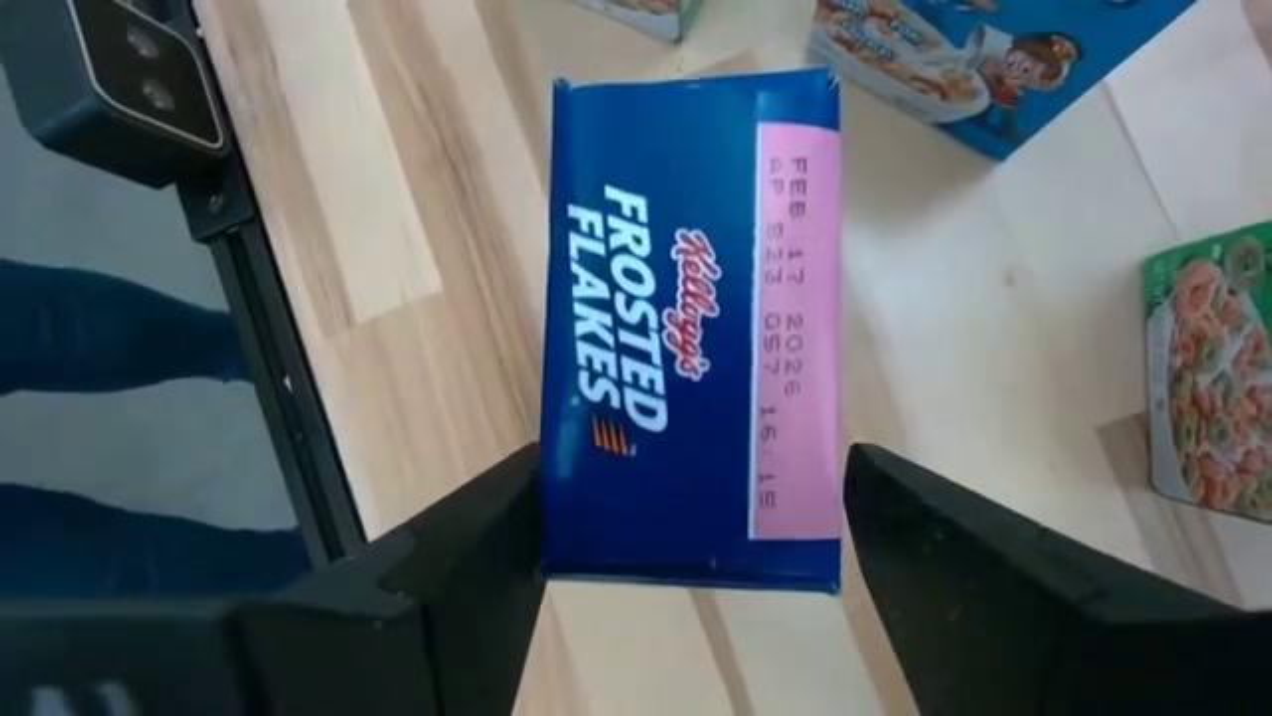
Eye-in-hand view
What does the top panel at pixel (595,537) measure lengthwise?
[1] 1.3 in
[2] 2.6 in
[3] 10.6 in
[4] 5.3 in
2
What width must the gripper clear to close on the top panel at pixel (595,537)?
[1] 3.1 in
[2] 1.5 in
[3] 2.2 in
2
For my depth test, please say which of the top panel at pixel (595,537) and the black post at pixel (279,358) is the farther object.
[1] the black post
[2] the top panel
1
